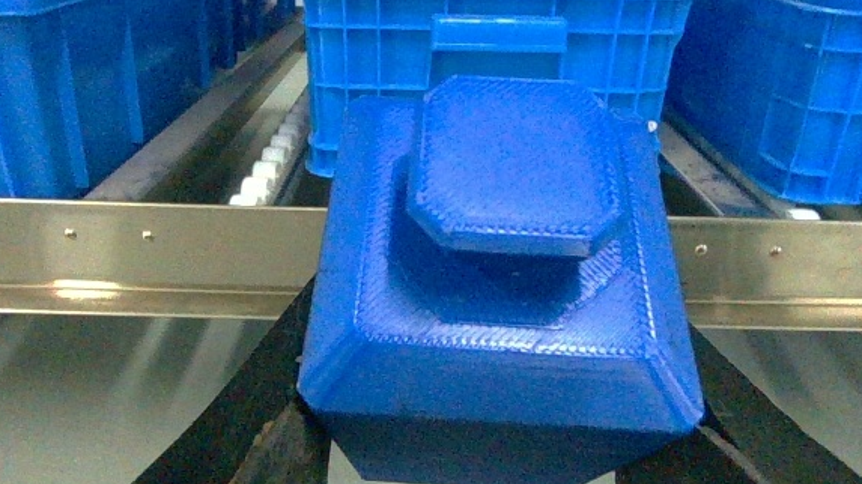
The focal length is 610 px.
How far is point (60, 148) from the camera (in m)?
0.463
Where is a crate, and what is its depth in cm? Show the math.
Pixel: (405, 23)
Endpoints: (310, 67), (681, 28)
Span in the image = sqrt((681 - 310)**2 + (67 - 28)**2) = 373 px
Real span ~ 30.4 cm
Depth = focal length * real span / span in the image = 610 * 30.4 / 373 = 49.7 cm
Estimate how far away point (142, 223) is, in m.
0.461
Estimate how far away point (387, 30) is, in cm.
47.9
